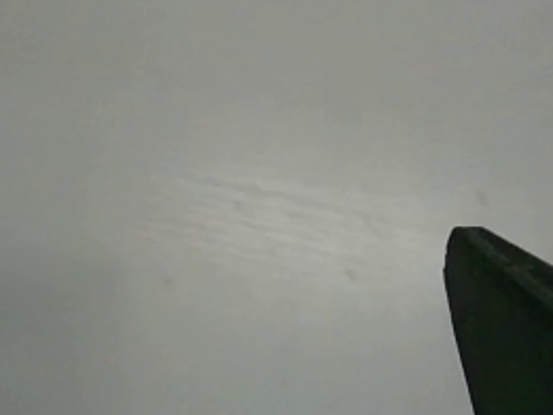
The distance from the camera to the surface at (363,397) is 38.6 cm.
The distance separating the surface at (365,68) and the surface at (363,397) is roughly 15.3 cm.
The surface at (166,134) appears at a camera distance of 36.9 cm.
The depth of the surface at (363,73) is 39.8 cm.
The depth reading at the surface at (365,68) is 39.8 cm.
